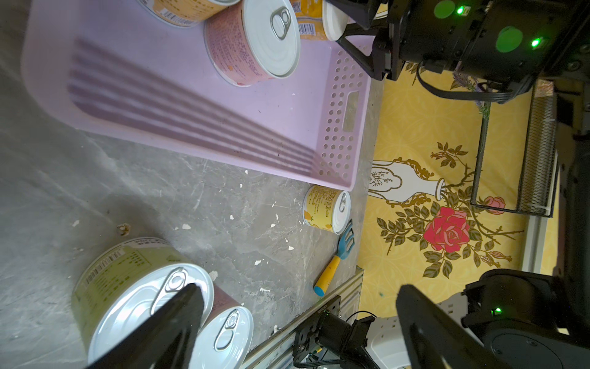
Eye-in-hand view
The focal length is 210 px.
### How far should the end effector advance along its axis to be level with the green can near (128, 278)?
29 mm

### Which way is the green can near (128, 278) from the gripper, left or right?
left

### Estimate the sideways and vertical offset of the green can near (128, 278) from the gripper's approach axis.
108 mm to the left, 25 mm down

